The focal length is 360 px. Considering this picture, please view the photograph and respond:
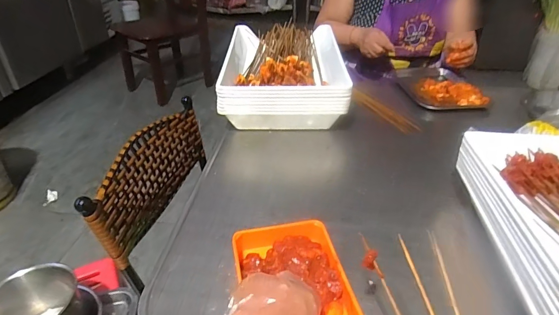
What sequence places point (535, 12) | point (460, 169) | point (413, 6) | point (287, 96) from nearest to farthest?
point (460, 169) → point (287, 96) → point (413, 6) → point (535, 12)

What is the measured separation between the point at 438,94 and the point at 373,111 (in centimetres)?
22.3

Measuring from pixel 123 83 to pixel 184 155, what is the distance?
172.3 centimetres

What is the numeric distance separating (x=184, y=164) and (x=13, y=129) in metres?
1.595

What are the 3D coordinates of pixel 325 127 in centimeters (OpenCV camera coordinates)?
(9.6, -6.2, 75.1)

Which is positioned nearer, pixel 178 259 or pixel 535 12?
pixel 178 259

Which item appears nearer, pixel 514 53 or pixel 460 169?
pixel 460 169

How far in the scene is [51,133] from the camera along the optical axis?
1874 mm

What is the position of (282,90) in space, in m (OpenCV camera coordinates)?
(0.006, -0.132, 0.713)

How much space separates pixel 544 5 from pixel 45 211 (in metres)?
2.727

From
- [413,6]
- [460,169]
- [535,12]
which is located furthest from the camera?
[535,12]

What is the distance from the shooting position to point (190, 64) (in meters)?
2.357

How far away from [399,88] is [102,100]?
198.4 cm

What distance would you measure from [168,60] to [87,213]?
6.408 ft

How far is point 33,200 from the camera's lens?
1.424m

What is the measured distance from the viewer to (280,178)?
0.612m

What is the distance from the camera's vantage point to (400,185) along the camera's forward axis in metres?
0.611

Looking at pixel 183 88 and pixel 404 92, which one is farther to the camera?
pixel 183 88

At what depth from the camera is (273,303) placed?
1.031ft

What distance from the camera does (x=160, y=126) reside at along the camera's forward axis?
73.7 centimetres

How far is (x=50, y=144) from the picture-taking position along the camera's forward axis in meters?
1.771

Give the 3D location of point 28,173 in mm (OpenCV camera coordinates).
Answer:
(-1107, 70, 1590)

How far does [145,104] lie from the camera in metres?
2.060
